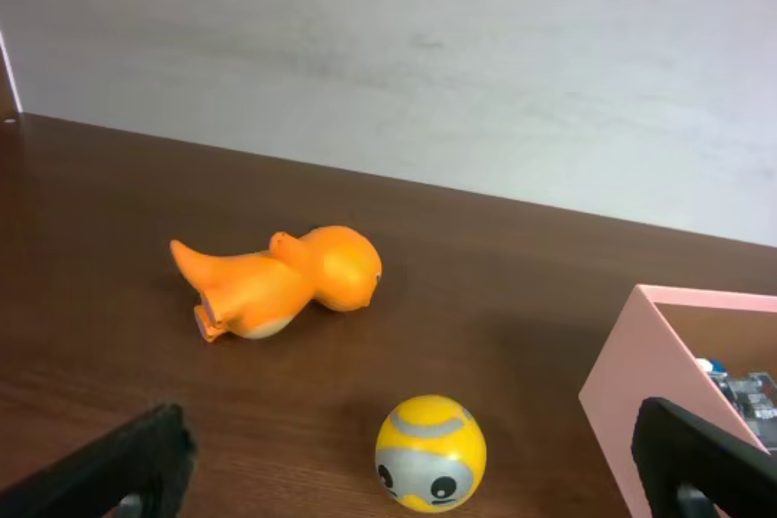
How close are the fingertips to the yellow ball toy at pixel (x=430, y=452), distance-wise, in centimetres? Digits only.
14.3
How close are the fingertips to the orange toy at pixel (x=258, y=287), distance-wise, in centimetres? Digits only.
23.6
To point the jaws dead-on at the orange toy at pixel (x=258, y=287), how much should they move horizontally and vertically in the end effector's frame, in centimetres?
left by 10.5; down by 7.8
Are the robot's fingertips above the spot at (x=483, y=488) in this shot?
yes
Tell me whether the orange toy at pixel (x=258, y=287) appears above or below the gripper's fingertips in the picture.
above
